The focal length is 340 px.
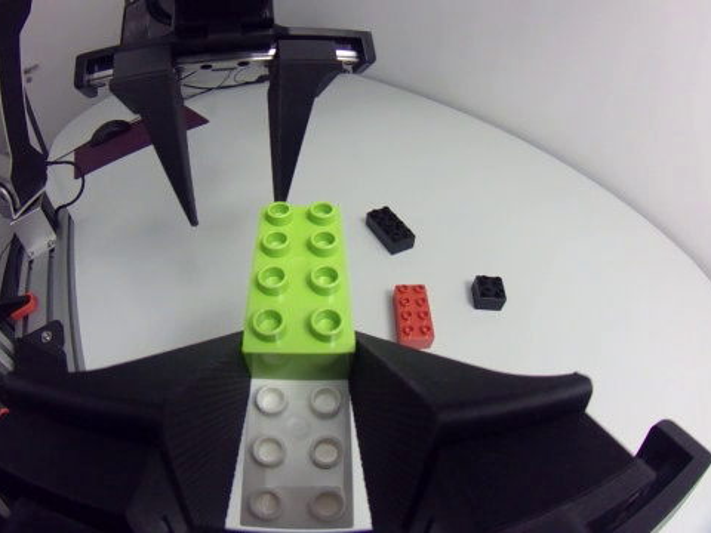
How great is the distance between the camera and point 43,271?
290mm

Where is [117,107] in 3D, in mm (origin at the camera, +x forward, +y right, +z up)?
(887, -835, 574)

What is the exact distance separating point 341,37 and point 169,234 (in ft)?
1.186

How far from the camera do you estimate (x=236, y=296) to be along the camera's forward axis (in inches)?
13.35

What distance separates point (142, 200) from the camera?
0.463 meters

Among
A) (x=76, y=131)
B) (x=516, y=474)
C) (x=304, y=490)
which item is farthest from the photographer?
(x=76, y=131)

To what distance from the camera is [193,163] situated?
0.546 m

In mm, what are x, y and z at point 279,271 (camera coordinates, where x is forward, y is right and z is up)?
(108, -25, -2)

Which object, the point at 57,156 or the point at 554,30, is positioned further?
the point at 57,156

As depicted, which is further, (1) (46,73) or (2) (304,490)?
(1) (46,73)

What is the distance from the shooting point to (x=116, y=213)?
43.6 cm

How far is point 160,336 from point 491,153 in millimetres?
624

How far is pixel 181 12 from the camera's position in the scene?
0.350 feet

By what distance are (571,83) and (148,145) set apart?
91.7 cm

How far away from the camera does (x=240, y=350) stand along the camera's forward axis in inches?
3.50

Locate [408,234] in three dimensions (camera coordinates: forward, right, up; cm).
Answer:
(38.4, 6.1, 3.6)

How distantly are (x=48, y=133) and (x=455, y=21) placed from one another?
297.4 centimetres

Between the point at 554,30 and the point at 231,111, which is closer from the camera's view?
the point at 554,30

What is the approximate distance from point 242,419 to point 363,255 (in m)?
0.311

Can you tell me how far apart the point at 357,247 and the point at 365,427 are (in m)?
0.322

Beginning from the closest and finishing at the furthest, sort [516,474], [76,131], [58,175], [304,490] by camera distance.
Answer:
[516,474], [304,490], [58,175], [76,131]

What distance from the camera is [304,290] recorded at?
0.106m

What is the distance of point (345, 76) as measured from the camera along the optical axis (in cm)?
96.1
